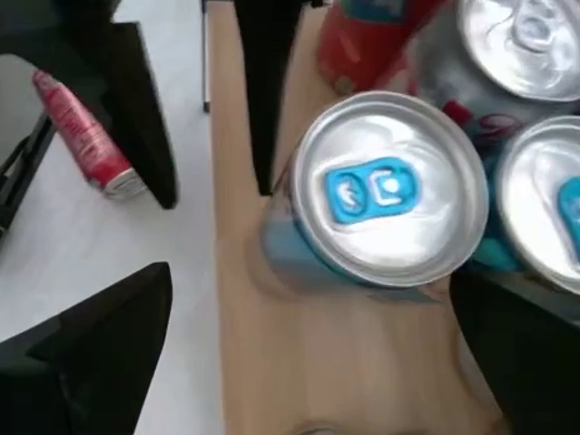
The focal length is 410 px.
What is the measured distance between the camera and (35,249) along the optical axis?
341 mm

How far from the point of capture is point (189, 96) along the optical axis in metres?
0.40

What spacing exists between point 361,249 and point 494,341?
35 millimetres

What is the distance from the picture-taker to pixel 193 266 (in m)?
0.36

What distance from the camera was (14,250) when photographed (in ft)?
1.11

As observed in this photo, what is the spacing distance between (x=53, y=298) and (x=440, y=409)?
1.013ft

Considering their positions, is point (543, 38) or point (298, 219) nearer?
point (298, 219)

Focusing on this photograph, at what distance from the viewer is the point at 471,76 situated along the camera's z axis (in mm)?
137

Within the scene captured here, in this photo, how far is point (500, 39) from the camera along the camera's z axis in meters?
0.14

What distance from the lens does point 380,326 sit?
234mm

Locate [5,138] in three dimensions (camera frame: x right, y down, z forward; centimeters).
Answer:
(-83.4, -23.3, 113.3)

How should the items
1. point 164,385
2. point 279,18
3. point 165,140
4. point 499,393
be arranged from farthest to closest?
1. point 164,385
2. point 165,140
3. point 279,18
4. point 499,393

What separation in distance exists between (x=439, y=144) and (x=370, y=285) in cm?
4.3

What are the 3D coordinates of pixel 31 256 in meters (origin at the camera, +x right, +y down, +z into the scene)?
(-0.225, 0.034, 0.339)

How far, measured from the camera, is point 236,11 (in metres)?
0.11

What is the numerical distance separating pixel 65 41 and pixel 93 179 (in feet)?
0.72

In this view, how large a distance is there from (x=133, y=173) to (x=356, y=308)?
0.21 meters

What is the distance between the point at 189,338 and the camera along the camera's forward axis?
35.0 centimetres

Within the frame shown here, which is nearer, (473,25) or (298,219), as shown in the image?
(298,219)

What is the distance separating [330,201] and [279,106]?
52mm

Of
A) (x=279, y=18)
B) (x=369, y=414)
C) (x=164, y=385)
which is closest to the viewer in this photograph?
(x=279, y=18)

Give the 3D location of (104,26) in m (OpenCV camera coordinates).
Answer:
(-0.062, -0.063, 0.130)
